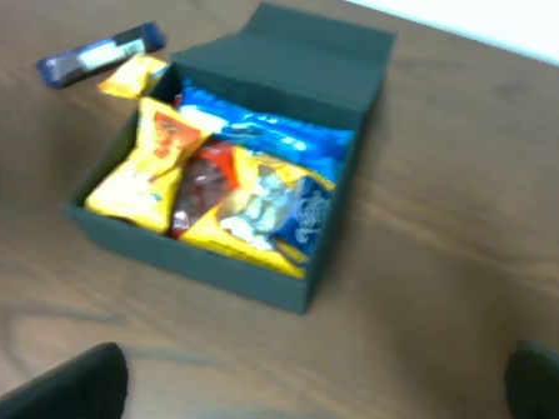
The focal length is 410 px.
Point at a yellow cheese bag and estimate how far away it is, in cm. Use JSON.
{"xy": [259, 229], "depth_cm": 33.3}
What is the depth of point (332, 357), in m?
0.340
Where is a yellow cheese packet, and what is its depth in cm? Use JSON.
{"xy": [131, 81], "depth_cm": 45.1}
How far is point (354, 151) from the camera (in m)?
0.396
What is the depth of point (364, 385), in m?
0.330
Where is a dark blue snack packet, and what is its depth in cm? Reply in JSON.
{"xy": [64, 68], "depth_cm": 46.2}
